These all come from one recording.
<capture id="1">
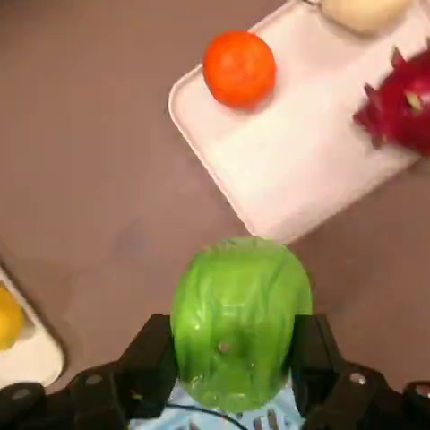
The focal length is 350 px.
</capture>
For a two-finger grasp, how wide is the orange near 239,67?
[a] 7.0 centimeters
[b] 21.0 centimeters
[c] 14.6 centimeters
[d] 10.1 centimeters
a
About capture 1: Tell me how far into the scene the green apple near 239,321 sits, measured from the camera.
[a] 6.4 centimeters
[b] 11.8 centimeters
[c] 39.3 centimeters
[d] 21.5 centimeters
b
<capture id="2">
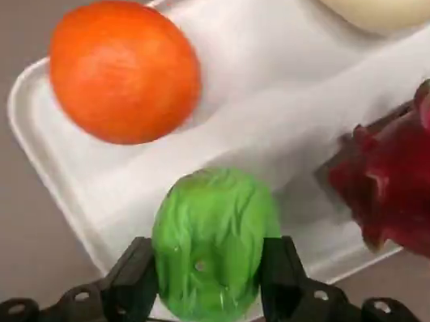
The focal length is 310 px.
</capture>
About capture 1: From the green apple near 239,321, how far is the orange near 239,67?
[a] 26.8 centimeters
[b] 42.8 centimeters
a
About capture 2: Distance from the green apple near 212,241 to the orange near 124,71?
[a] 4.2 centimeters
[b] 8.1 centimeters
b
